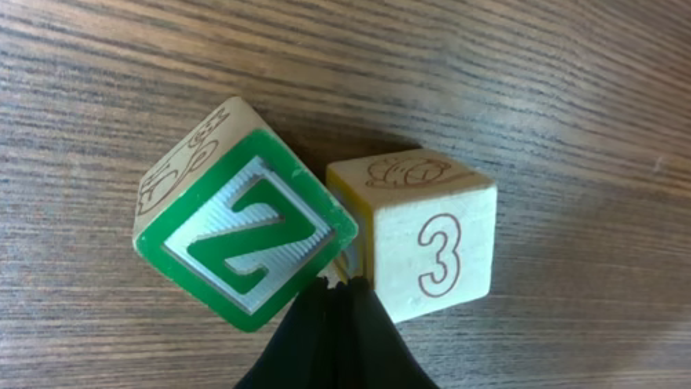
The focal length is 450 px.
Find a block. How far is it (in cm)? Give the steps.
Pixel: (240, 229)
Edges: (171, 279), (300, 160)
Size in pixels = √((300 - 171)² + (279 - 160)²) = 176 px
True size ≈ 3.1 cm
Depth = focal length × true size / size in pixels = 450 × 3.1 / 176 = 7.9 cm
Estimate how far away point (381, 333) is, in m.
0.068
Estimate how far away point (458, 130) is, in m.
0.126
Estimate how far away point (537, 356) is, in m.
0.166
